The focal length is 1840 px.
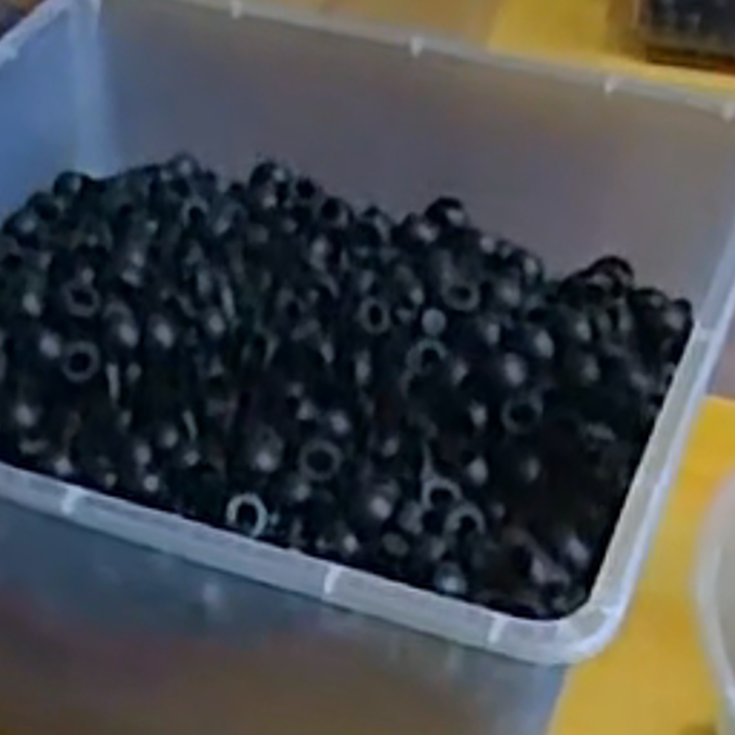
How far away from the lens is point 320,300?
2.193 feet

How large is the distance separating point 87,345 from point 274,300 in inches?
2.89

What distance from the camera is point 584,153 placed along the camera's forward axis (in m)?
0.71

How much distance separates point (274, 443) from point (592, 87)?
0.19m

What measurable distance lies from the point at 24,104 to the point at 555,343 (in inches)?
8.94

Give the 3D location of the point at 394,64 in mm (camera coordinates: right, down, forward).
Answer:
(10, -118, 718)

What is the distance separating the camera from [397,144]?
0.73 m

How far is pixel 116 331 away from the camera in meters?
0.64

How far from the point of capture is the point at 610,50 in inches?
39.15

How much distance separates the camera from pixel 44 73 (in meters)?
0.72

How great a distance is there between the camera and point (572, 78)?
69.8 cm

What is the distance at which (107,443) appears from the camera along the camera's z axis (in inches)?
24.80

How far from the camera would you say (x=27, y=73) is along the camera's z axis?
2.324 feet

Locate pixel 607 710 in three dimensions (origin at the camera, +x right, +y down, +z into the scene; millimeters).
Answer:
(82, 118, 635)

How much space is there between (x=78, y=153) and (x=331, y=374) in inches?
7.14

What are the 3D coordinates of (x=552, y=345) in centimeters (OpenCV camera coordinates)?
(6.5, -0.8, 65.9)

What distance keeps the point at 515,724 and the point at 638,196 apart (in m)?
0.26

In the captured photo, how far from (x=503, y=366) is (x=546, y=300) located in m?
0.05
